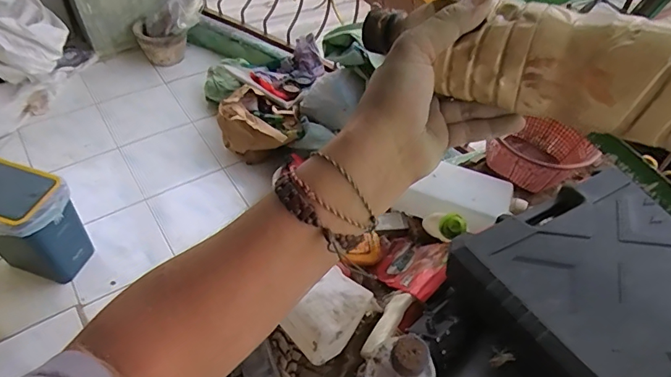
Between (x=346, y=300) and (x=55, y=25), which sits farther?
(x=55, y=25)

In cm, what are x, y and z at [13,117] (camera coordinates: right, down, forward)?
(-123.3, -27.1, 179.0)

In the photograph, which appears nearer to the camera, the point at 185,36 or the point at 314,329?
the point at 314,329

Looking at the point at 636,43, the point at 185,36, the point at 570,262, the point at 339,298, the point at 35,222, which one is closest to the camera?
the point at 636,43

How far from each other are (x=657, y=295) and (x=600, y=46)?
0.361 metres

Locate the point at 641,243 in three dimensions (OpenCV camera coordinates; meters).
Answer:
(0.359, 0.064, 0.548)

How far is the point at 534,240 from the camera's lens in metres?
0.561

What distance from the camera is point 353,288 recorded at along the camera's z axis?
2.001 ft

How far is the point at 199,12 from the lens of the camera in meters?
2.117

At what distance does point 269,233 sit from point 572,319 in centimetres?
36.2

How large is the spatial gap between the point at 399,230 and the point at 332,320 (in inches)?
9.09

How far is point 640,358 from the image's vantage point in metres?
0.444

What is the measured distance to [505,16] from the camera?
28.7 cm

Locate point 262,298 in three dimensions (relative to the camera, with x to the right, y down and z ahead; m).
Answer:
(-0.043, 0.064, 0.273)

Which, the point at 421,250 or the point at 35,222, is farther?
the point at 35,222

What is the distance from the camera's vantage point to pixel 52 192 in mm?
1220

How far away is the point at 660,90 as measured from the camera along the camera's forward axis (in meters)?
0.244

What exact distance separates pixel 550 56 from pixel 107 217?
1.659 meters

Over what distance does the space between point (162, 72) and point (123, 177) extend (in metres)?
0.555

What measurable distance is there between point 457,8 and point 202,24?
2.087 m

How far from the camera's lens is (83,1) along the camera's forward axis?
197.8cm

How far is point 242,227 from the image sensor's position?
0.945 ft

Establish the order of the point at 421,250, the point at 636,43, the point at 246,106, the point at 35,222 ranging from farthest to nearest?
the point at 246,106, the point at 35,222, the point at 421,250, the point at 636,43
